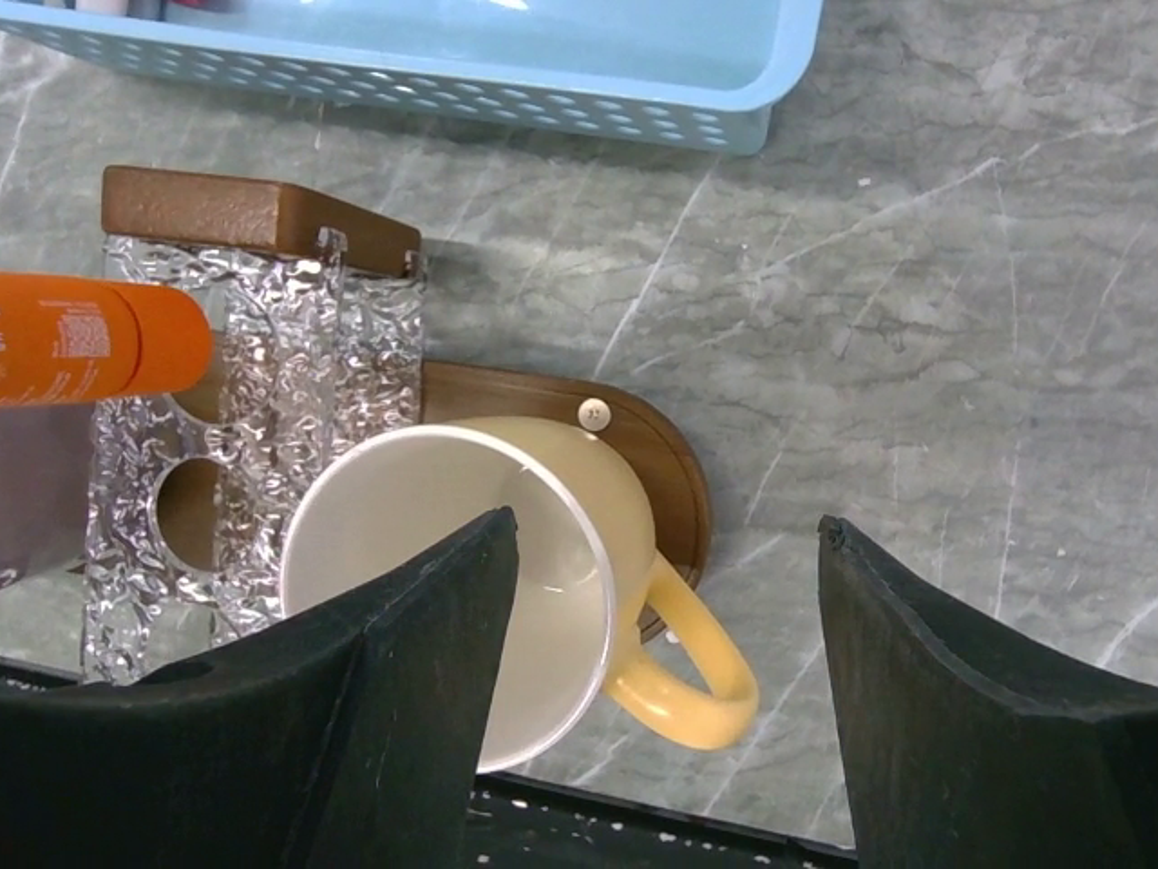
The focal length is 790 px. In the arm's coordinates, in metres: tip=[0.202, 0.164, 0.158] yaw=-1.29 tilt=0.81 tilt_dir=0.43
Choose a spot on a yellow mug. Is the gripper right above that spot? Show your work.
Yellow mug: at (426, 475)
Where the gripper would land: (739, 454)
Gap right in the picture ≈ -0.073 m
Gap up in the picture ≈ 0.003 m
Picture right, in the arm's axes = (cos(yaw), sin(yaw)) = (cos(-1.29), sin(-1.29)) = (0.277, -0.961)
Picture up, in the arm's axes = (-sin(yaw), cos(yaw)) = (0.961, 0.277)
Move = gap right * picture right + gap up * picture up = -0.073 * (0.277, -0.961) + 0.003 * (0.961, 0.277) = (-0.017, 0.071) m
New position = tip + move = (0.202, 0.164) + (-0.017, 0.071) = (0.185, 0.235) m
Length of the move = sqrt((-0.017)^2 + 0.071^2) = 0.073 m
Lined up (within 0.02 m)? 0.073 >= 0.02, so no
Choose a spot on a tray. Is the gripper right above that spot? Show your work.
Tray: at (670, 64)
Where the gripper would land: (739, 454)
Gap right in the picture ≈ -0.025 m
Gap up in the picture ≈ 0.143 m
Picture right, in the arm's axes = (cos(yaw), sin(yaw)) = (cos(-1.29), sin(-1.29)) = (0.277, -0.961)
Picture up, in the arm's axes = (-sin(yaw), cos(yaw)) = (0.961, 0.277)
Move = gap right * picture right + gap up * picture up = -0.025 * (0.277, -0.961) + 0.143 * (0.961, 0.277) = (0.130, 0.064) m
New position = tip + move = (0.202, 0.164) + (0.130, 0.064) = (0.332, 0.228) m
Length of the move = sqrt(0.130^2 + 0.064^2) = 0.145 m
Lined up (within 0.02 m)? 0.145 >= 0.02, so no
